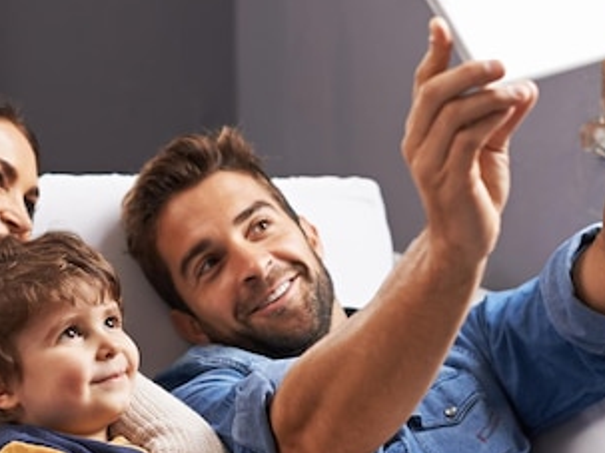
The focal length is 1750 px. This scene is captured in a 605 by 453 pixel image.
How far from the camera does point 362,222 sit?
7.55ft

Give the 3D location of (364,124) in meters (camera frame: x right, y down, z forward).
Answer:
(0.11, -0.18, 3.16)

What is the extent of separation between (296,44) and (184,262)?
4.98ft

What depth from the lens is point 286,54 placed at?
3.51 m

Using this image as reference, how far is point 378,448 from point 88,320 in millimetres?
301

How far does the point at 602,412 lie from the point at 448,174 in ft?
1.99

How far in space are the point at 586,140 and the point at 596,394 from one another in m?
0.59

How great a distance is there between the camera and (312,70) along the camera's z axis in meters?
3.36

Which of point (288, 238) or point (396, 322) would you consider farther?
point (288, 238)

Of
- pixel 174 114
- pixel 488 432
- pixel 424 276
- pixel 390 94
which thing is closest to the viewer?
pixel 424 276

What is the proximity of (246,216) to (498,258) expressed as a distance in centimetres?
83

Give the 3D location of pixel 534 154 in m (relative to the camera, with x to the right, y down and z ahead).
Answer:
(0.34, -0.11, 2.59)

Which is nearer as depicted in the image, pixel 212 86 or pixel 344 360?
pixel 344 360

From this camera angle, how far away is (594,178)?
95.9 inches

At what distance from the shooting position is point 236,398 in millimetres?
1696

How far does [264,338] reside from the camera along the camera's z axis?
1.93m

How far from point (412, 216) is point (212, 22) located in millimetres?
933

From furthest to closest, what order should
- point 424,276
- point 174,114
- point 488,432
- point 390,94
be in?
point 174,114 → point 390,94 → point 488,432 → point 424,276

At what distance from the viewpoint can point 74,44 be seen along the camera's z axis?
367 cm

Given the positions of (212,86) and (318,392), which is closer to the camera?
(318,392)

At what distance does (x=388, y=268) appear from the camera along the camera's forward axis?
7.50 ft

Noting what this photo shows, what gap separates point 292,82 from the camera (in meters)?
3.48

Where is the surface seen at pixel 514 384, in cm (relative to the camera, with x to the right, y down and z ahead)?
(23, 17, 194)
